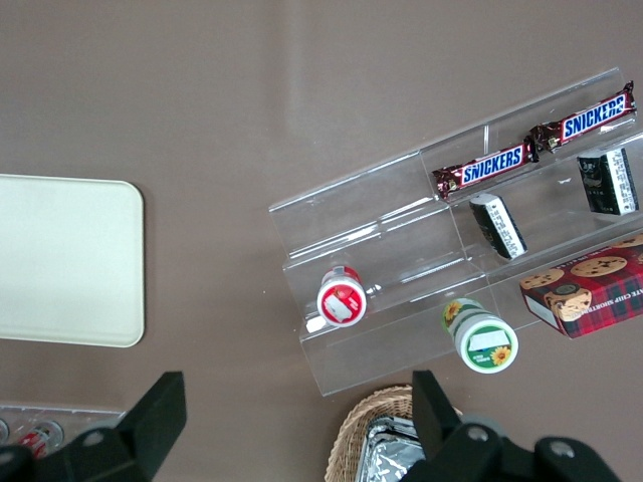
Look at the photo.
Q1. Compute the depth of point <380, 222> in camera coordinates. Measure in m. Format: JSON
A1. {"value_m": 0.569}

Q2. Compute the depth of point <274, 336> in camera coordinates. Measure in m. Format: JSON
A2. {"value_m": 0.606}

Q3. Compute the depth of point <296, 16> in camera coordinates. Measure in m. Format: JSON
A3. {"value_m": 0.540}

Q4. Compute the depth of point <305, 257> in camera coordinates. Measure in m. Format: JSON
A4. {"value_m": 0.574}

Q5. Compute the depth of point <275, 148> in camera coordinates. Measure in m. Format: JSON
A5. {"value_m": 0.567}

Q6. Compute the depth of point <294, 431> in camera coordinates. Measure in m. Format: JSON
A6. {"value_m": 0.625}

